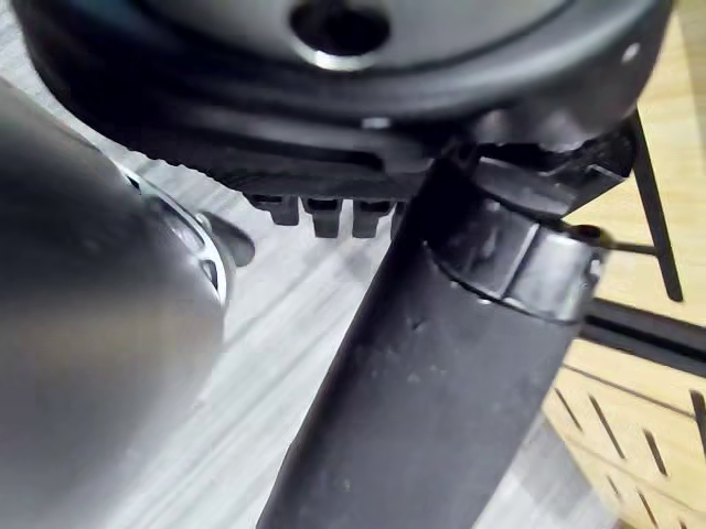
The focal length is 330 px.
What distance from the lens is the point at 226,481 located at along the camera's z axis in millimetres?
685

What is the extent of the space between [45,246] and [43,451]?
3.03 inches

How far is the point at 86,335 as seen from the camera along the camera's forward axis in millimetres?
134

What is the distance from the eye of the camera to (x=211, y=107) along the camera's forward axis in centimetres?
4.4

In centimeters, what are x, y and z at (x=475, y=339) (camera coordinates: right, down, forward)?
(1.8, 0.9, 5.4)

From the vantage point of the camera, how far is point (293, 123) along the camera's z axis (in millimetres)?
47

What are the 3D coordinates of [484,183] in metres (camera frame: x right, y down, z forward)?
(0.019, -0.016, 0.053)

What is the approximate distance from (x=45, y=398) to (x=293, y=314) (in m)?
0.548

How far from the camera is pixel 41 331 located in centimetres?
11.4

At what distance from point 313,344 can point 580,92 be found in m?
0.693

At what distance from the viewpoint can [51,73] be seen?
4.3 cm

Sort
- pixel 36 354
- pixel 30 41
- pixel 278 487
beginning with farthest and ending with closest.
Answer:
1. pixel 36 354
2. pixel 278 487
3. pixel 30 41

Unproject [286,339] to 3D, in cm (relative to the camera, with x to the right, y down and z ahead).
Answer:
(-16.7, 11.9, 67.0)

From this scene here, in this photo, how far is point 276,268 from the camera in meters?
0.623

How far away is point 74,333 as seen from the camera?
0.128m

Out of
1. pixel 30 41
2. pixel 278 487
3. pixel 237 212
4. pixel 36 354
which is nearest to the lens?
pixel 30 41

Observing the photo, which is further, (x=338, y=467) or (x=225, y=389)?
(x=225, y=389)

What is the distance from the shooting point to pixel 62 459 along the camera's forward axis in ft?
0.431

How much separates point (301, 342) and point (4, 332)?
597 mm

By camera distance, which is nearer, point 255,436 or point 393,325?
point 393,325

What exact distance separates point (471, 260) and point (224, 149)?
0.043 m

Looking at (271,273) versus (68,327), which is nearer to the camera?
(68,327)

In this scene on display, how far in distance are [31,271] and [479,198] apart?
149mm
